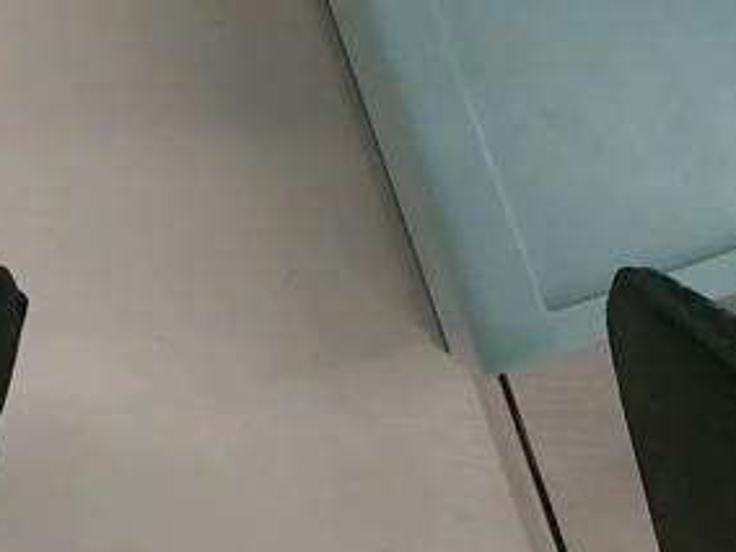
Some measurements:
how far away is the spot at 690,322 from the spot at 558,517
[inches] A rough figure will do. 10 inches
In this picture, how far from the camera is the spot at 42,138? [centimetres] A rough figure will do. 36 centimetres
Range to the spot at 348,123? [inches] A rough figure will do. 14 inches
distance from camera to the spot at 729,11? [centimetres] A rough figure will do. 20 centimetres
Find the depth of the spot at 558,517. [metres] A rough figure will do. 0.36 metres
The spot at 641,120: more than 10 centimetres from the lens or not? yes
